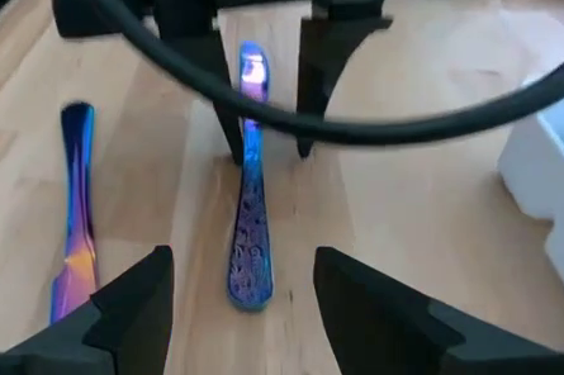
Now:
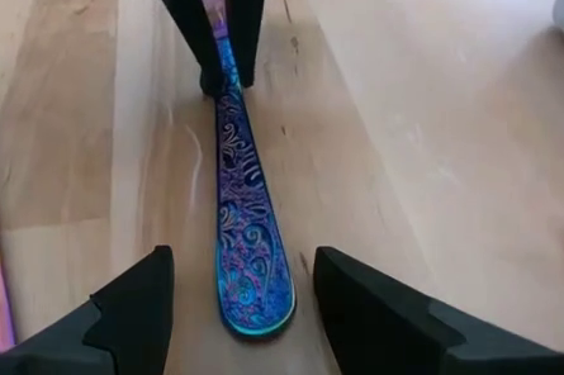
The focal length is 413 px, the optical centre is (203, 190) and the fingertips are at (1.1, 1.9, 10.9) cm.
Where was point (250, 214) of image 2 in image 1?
[255, 240]
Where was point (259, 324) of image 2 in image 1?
[252, 302]
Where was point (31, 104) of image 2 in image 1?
[123, 157]
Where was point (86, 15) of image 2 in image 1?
[169, 99]
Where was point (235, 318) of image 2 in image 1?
[237, 297]
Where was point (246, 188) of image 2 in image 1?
[255, 224]
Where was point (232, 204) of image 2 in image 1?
[244, 231]
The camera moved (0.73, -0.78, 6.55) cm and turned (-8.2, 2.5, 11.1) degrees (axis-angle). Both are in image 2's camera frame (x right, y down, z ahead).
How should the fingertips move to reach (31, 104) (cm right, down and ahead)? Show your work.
In image 1: (123, 157)
Lens distortion: small
Corrected for the turn = (123, 157) rotated by (8.2, -2.5, -11.1) degrees = (92, 115)
Shift in x = 92 − 31 = 61 px
Pixels from centre = 92 − 203 = -111 px
Depth = (focal length × move right − pixels from centre × move ahead) / shift = (413 × 0.73 − (-111) × 6.55) / 61 = (301.49 − (-727.05)) / 61 = 1028.54 / 61 = 16.9 cm
Right of the camera = (x − centre x) × depth / focal length = (31 − 203) × 16.9 / 413 = -7.0 cm
Down from the camera = (y − centre y) × depth / focal length = (104 − 190) × 16.9 / 413 = -3.5 cm
From the fingertips = (right, down, depth) − fingertips = (-7.0, -3.5, 16.9) − (1.1, 1.9, 10.9) = (-8.1, -5.4, 6.0) cm
If I closed now, would that point be between the fingertips? no
